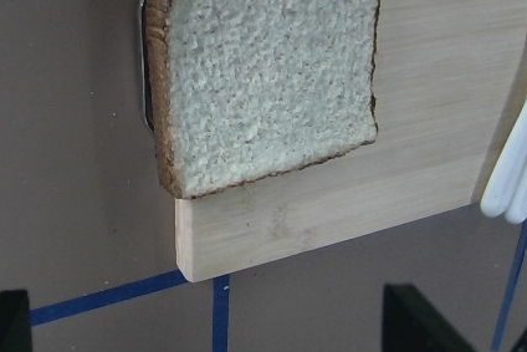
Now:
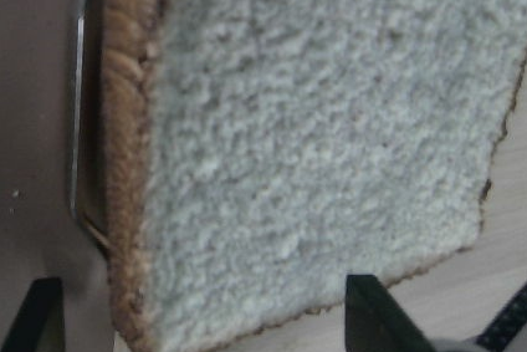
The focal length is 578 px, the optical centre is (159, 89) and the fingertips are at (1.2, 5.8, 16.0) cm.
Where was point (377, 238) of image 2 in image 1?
[307, 131]
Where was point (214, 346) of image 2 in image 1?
[215, 189]
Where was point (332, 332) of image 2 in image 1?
[310, 203]
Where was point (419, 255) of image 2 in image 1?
[337, 144]
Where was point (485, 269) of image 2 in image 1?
[417, 163]
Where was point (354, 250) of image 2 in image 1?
[293, 138]
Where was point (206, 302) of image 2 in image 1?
[208, 163]
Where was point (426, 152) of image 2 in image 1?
[327, 78]
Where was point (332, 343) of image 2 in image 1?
[312, 211]
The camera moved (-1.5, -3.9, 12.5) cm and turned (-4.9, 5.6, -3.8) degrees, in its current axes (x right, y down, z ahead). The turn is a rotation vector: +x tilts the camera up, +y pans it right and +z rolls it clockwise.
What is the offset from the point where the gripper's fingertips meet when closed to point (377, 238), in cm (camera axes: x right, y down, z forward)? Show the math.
Match in image 1: (307, 131)
Lens distortion: small
Without the rotation = (307, 131) rotated by (4.9, -5.6, 3.8) degrees = (246, 89)
Disparity in y = 89 - 238 = -149 px
Pixels from centre = 89 - 89 = 0 px
Depth = (focal length · move down - pixels from centre · move ahead) / disparity = (578 · (-3.9) - 0 · 12.5) / (-149) = (-2254.2 - 0) / (-149) = -2254.2 / (-149) = 15.1 cm
Right of the camera = (x - centre x) · depth / focal length = (377 - 159) · 15.1 / 578 = 5.7 cm
Down from the camera = (y - centre y) · depth / focal length = (238 - 89) · 15.1 / 578 = 3.9 cm
From the fingertips = (right, down, depth) - fingertips = (5.7, 3.9, 15.1) - (1.2, 5.8, 16.0) = (4.5, -1.9, -0.9) cm
Between the fingers? no
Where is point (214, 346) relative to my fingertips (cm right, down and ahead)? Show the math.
Match in image 1: (215, 189)
Lens distortion: small
Without the rotation = (215, 189) rotated by (4.9, -5.6, 3.8) degrees = (153, 140)
Disparity in y = 140 - 346 = -206 px
Pixels from centre = 140 - 89 = 51 px
Depth = (focal length · move down - pixels from centre · move ahead) / disparity = (578 · (-3.9) - 51 · 12.5) / (-206) = (-2254.2 - 637.5) / (-206) = -2891.7 / (-206) = 14.0 cm
Right of the camera = (x - centre x) · depth / focal length = (214 - 159) · 14.0 / 578 = 1.3 cm
Down from the camera = (y - centre y) · depth / focal length = (346 - 89) · 14.0 / 578 = 6.2 cm
From the fingertips = (right, down, depth) - fingertips = (1.3, 6.2, 14.0) - (1.2, 5.8, 16.0) = (0.1, 0.4, -2.0) cm
Between the fingers? yes
